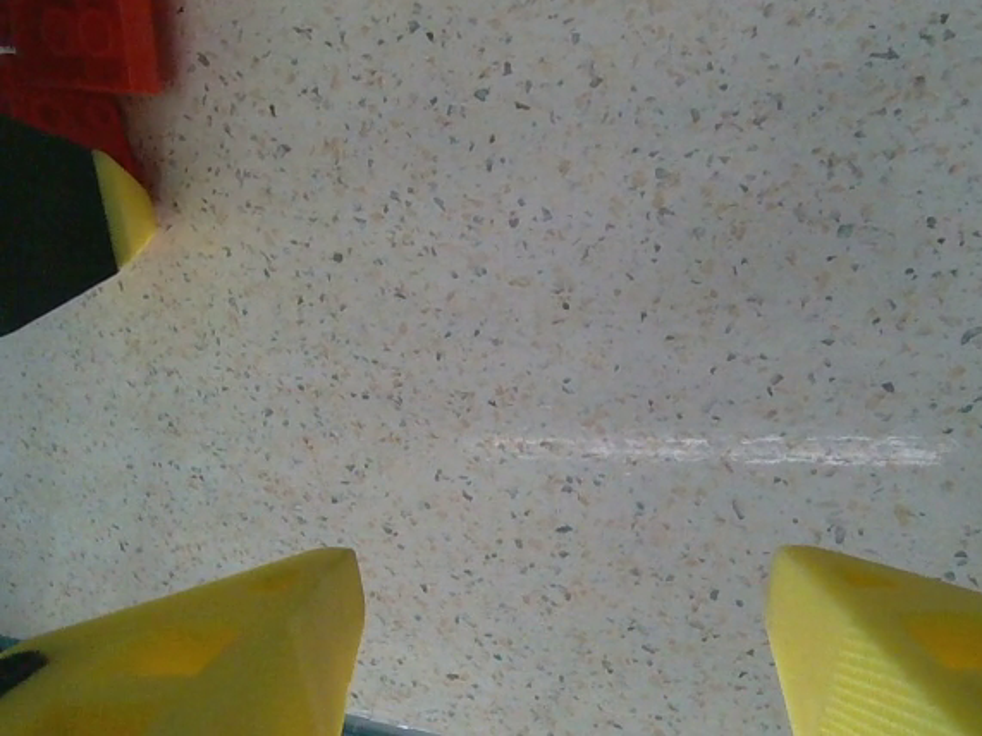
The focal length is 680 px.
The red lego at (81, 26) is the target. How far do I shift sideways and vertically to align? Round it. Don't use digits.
left by fourteen centimetres / up by seven centimetres
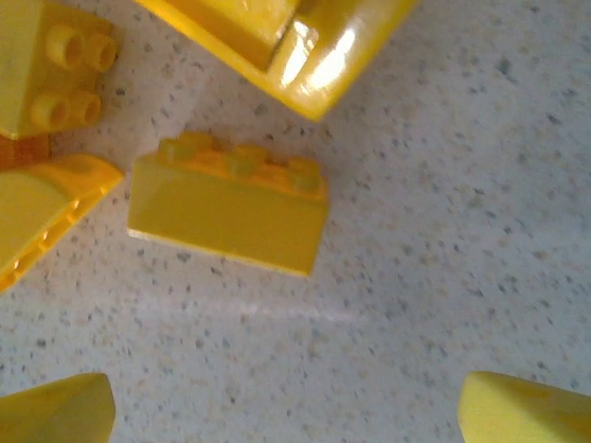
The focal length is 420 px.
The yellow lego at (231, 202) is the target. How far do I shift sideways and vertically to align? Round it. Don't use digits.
left by one centimetre / up by four centimetres
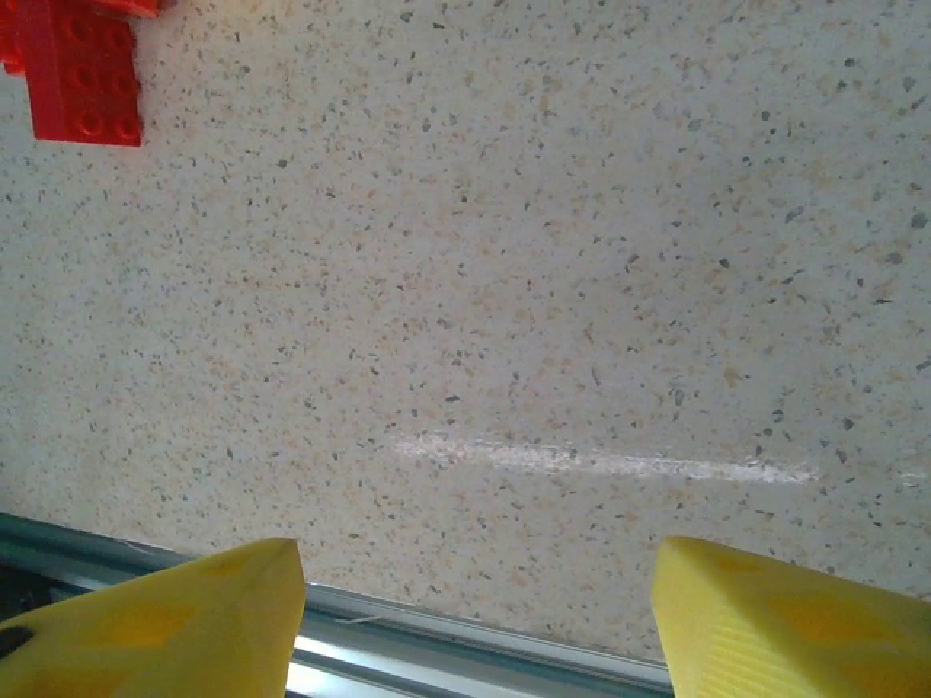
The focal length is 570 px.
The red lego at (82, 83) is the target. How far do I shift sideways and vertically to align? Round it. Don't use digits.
left by fifteen centimetres / up by seven centimetres
